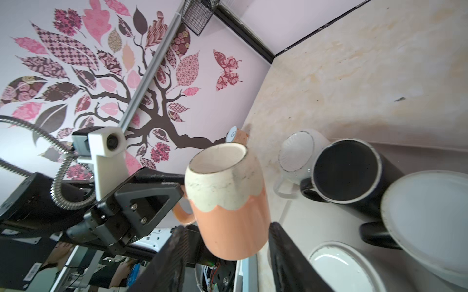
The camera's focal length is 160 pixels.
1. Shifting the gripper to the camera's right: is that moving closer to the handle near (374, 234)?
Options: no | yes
yes
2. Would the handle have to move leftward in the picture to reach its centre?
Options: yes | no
yes
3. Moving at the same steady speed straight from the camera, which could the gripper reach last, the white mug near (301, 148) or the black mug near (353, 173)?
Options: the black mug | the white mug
the white mug
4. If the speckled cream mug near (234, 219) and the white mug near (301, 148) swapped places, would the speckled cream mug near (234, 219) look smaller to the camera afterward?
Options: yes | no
yes
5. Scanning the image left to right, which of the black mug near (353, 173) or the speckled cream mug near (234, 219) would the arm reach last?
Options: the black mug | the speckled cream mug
the black mug
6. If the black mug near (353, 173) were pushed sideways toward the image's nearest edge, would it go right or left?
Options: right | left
right
